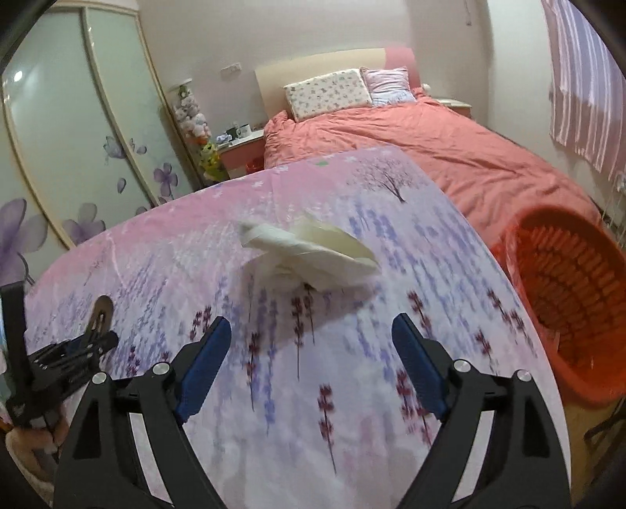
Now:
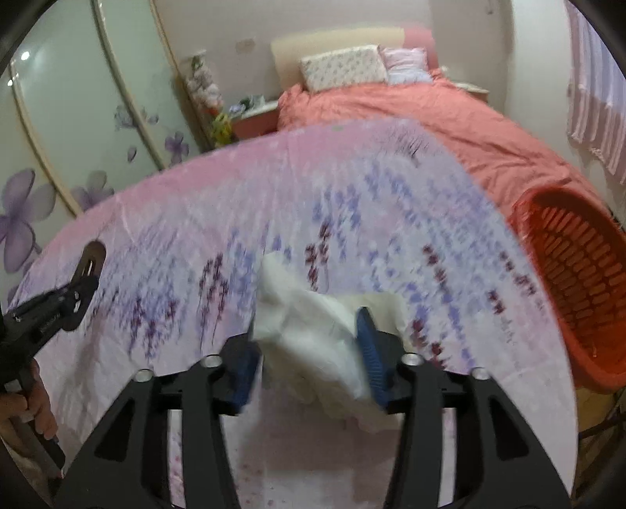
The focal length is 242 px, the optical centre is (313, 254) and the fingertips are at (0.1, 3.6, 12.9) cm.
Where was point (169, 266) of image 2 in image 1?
[159, 315]
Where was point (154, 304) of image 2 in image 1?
[147, 353]
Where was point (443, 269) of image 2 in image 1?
[429, 316]
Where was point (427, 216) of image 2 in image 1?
[413, 258]
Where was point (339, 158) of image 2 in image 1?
[322, 197]
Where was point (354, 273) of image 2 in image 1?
[339, 326]
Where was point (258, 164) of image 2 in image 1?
[243, 205]
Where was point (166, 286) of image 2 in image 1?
[158, 336]
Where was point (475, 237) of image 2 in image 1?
[461, 276]
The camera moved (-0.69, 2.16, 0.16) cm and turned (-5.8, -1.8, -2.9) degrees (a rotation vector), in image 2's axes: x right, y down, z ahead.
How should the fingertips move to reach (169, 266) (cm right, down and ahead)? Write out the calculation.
Match in image 1: (159, 315)
Lens distortion: too large to triangulate
Estimated depth ~ 21.7 cm
Right of the camera ~ -14.9 cm
Down from the camera ~ 1.2 cm
From the fingertips = (right, down, depth) - fingertips = (-14.9, 1.2, 21.7) - (0.1, 3.6, 12.9) = (-15.0, -2.4, 8.8) cm
If I closed now, would that point be between the fingertips? no
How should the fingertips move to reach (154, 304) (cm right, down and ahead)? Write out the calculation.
Match in image 1: (147, 353)
Lens distortion: too large to triangulate
Estimated depth ~ 18.8 cm
Right of the camera ~ -15.0 cm
Down from the camera ~ 4.7 cm
From the fingertips = (right, down, depth) - fingertips = (-15.0, 4.7, 18.8) - (0.1, 3.6, 12.9) = (-15.1, 1.1, 5.9) cm
If I closed now, would that point be between the fingertips? no
